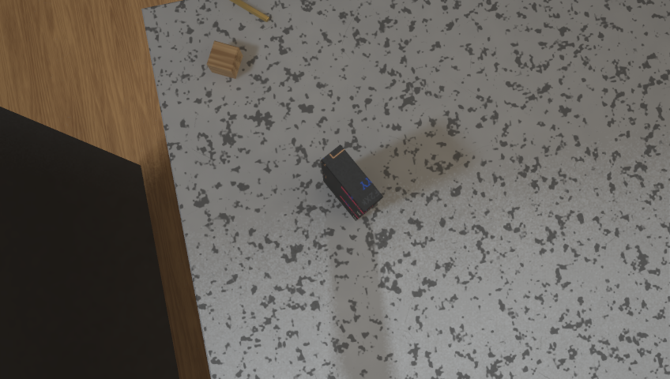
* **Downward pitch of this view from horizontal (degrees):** 84
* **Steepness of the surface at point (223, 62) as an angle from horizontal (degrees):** 0
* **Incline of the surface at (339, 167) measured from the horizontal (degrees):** 0
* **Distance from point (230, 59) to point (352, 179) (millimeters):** 239
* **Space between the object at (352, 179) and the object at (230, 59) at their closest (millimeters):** 160
